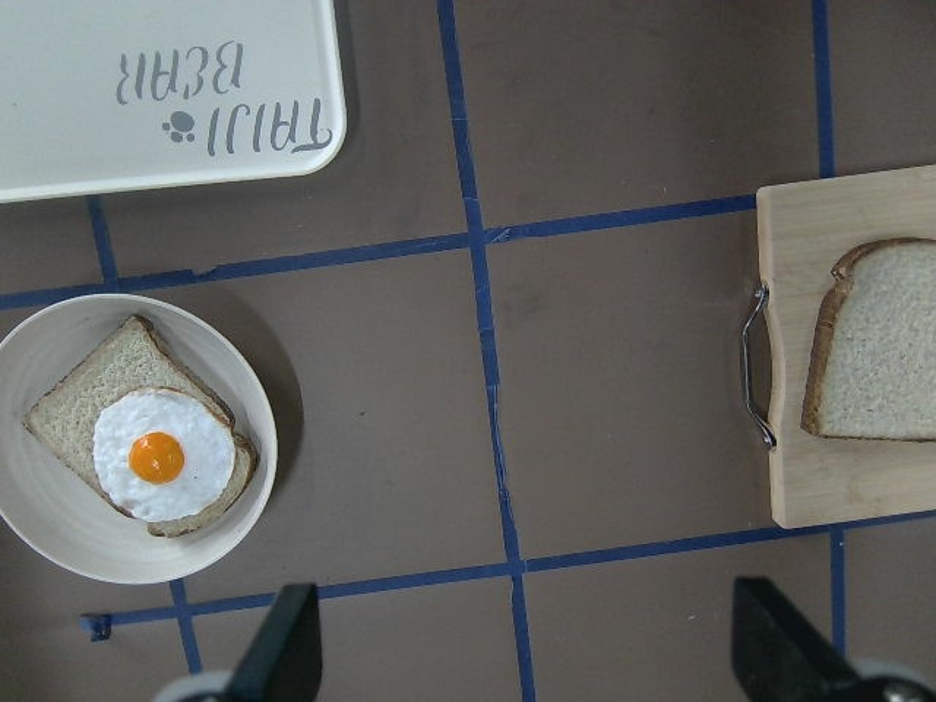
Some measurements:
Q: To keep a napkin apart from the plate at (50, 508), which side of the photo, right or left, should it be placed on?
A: right
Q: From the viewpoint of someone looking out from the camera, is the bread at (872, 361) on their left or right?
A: right
